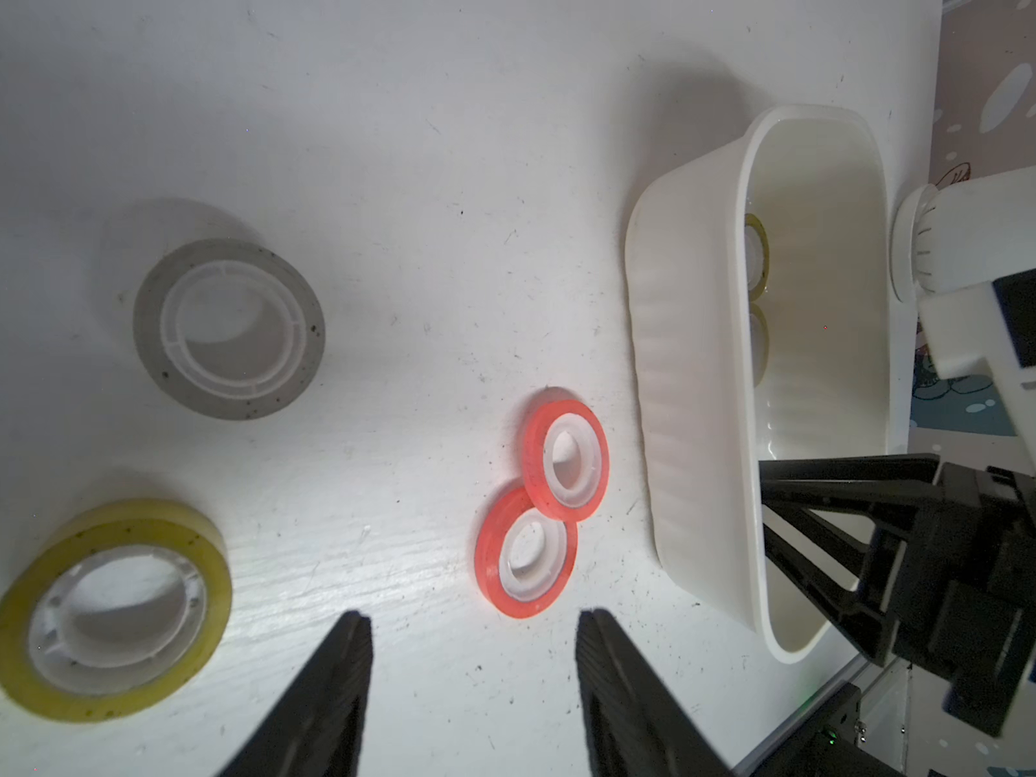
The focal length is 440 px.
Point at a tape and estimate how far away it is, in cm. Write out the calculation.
Pixel: (90, 662)
Edge pixels: (42, 551), (190, 678)
Apparent size = sqrt((190 - 42)^2 + (678 - 551)^2) = 195 px
Real size ≈ 4.8 cm
Depth = focal length * real size / apparent size = 440 * 4.8 / 195 = 10.8 cm
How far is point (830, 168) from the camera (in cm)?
23.5
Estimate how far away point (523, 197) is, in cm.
19.1
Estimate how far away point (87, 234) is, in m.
0.115
